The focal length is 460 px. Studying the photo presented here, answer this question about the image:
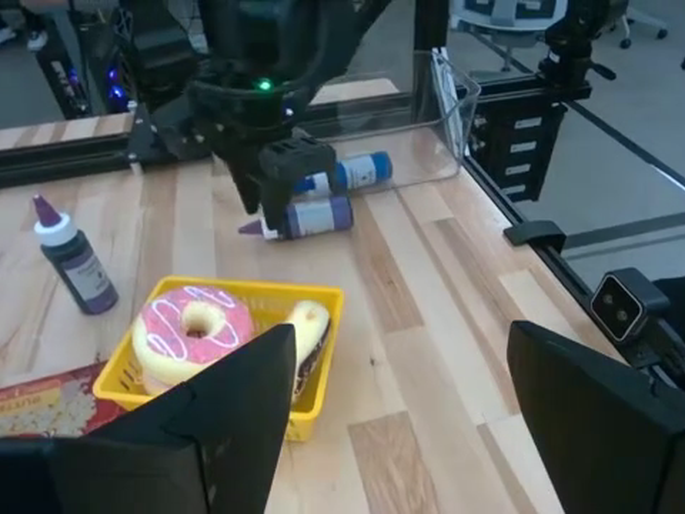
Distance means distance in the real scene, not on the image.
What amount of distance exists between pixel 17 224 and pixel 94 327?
230 millimetres

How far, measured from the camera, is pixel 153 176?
2.067 feet

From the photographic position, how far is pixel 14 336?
0.430 meters

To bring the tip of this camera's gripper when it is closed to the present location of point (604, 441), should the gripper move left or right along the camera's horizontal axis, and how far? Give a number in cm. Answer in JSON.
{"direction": "right", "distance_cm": 2.5}

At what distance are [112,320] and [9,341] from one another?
0.088m

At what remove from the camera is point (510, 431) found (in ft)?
1.080

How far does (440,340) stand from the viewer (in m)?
0.395

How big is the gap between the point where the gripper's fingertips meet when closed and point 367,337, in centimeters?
29.9

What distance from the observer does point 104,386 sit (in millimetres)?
315

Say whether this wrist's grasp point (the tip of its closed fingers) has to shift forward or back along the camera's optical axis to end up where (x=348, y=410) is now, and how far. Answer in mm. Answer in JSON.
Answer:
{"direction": "forward", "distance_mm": 243}

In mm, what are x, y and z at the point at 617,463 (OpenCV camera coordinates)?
(41, 31, 66)

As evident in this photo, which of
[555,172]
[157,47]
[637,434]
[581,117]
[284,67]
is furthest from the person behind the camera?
[581,117]

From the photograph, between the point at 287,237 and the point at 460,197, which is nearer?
the point at 287,237

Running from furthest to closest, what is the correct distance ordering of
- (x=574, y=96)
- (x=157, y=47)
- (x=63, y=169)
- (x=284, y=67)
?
(x=574, y=96)
(x=63, y=169)
(x=157, y=47)
(x=284, y=67)

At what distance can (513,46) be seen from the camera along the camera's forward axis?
270.3 cm

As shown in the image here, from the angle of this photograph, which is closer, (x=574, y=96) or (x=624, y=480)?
(x=624, y=480)

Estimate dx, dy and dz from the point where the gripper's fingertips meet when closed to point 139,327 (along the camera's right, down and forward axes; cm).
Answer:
(-15.7, 2.9, 21.8)

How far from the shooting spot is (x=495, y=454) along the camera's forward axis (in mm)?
317

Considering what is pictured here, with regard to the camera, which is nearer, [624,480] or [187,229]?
[624,480]

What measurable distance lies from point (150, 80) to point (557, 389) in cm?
57.2

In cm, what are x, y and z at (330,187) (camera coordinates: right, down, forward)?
(-1.4, -8.2, 55.1)

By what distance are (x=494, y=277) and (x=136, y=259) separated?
1.224 feet

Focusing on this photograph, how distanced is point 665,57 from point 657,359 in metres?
3.872

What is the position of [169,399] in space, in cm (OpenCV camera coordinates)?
(-2.5, 2.1, 6.8)

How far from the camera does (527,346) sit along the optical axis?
9.4cm

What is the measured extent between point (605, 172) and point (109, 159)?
7.188ft

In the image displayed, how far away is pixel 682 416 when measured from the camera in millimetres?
60
